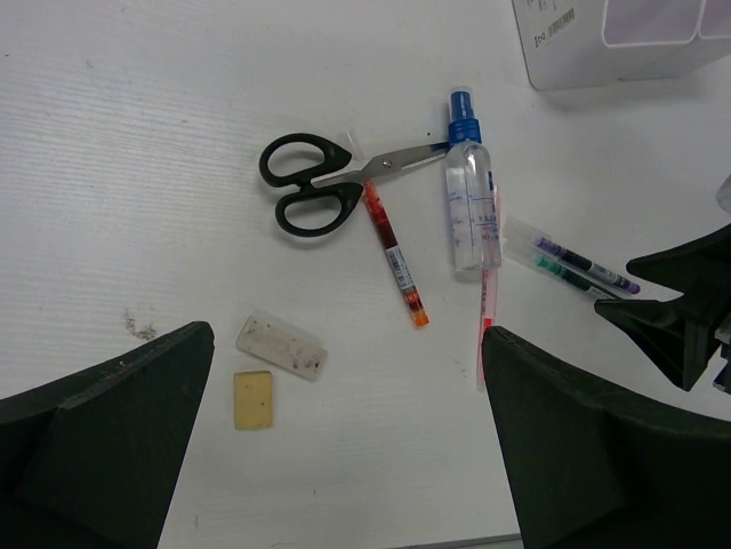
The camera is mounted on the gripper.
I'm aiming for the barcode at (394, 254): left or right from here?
right
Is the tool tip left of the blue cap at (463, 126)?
yes
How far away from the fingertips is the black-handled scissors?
15.5 cm
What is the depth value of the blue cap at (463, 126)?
31.3 cm
